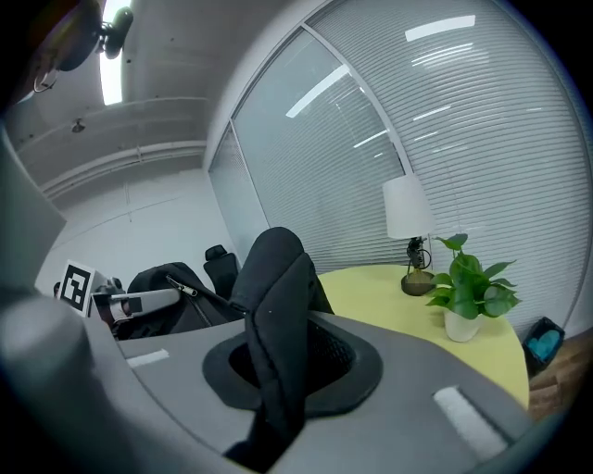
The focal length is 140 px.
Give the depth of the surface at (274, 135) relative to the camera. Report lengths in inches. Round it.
36 inches
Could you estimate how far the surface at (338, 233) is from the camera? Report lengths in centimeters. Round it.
84 centimeters
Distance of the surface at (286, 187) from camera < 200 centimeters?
yes
